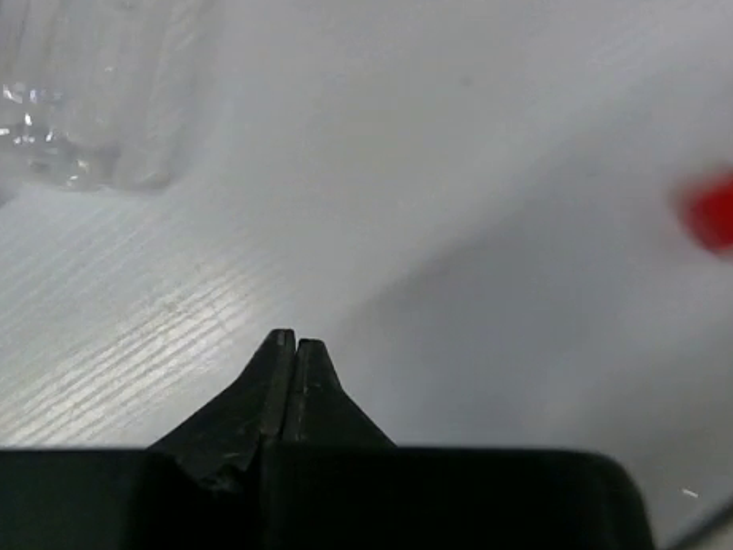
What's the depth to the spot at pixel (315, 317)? around 241 mm
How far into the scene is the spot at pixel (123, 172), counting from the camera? around 238 mm
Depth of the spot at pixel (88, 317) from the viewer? around 234 mm
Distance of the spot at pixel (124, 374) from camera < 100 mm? no
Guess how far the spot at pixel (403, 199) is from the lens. around 246 mm
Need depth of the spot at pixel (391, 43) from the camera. around 249 mm
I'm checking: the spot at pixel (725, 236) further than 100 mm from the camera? yes
